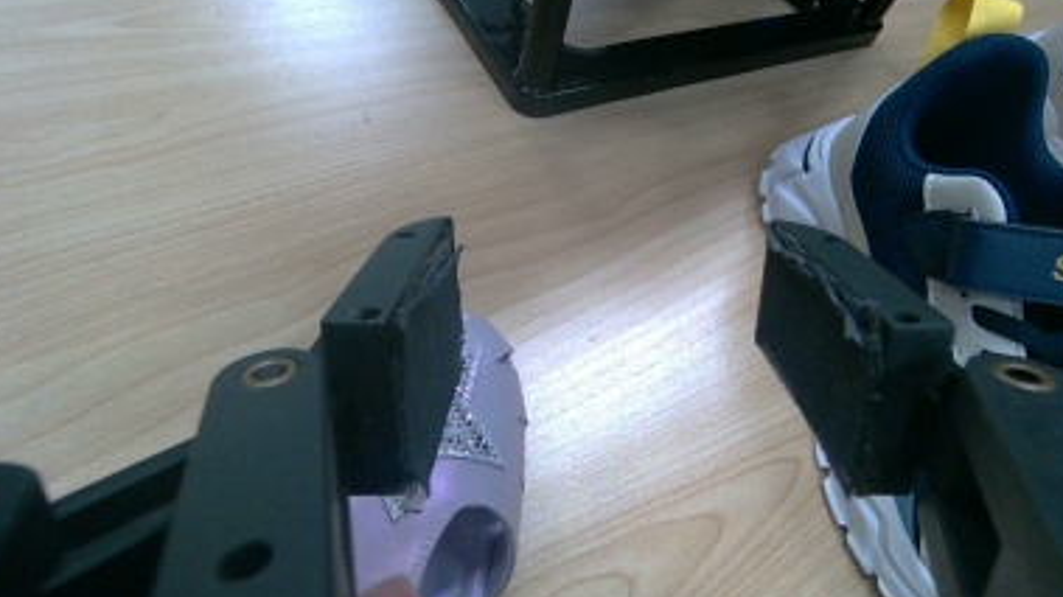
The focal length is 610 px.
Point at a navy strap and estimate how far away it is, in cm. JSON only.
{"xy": [1016, 262], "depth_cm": 16.9}
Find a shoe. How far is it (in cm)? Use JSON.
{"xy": [433, 536], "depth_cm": 11.7}
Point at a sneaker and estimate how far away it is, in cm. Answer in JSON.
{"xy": [929, 177], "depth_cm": 19.3}
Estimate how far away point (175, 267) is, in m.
0.209
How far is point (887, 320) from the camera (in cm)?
7.4
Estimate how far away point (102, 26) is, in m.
0.263
